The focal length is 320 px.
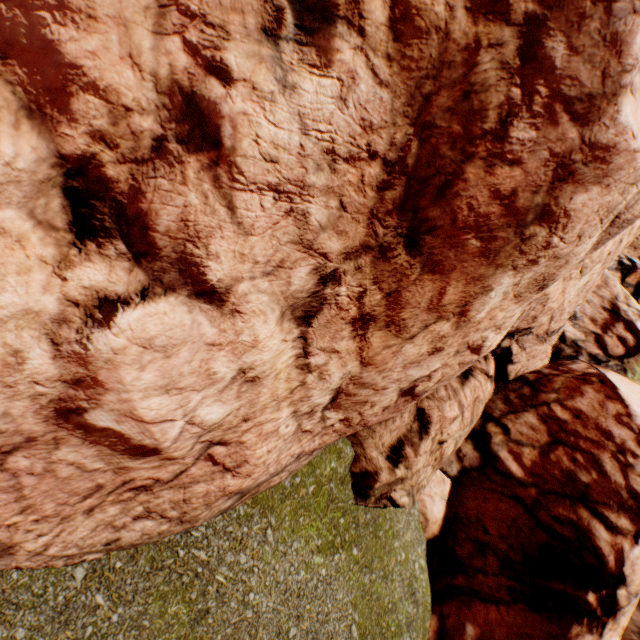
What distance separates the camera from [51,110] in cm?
148

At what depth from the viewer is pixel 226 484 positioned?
279 cm

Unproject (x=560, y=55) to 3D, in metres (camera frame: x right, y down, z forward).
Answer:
(1.18, -1.30, 1.58)

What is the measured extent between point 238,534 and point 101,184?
3.25 metres

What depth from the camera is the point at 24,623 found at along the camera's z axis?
2.64 meters

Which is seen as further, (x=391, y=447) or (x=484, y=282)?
(x=391, y=447)

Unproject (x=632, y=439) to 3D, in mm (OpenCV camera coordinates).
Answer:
(4654, 1780, 4766)

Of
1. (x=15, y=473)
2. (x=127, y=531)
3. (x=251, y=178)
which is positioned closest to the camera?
(x=251, y=178)

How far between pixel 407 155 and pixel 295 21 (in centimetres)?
86

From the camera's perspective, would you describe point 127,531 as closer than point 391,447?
Yes

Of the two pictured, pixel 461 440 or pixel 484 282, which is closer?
pixel 484 282

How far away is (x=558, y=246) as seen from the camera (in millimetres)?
2047

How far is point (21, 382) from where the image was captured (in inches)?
65.1

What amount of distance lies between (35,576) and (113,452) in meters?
1.70

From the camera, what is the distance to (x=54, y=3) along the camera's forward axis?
1395 millimetres

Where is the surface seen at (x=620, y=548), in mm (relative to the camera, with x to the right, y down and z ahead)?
(3778, 2873, 4023)

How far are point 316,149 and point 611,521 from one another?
580 centimetres

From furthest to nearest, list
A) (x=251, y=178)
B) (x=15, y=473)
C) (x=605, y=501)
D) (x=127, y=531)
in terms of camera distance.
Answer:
(x=605, y=501) → (x=127, y=531) → (x=15, y=473) → (x=251, y=178)

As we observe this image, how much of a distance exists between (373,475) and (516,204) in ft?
10.4

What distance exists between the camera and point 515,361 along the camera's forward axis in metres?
5.59

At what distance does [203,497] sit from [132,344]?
1.82m

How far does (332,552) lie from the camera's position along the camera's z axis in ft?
11.8

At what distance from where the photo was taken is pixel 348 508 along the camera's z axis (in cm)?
375
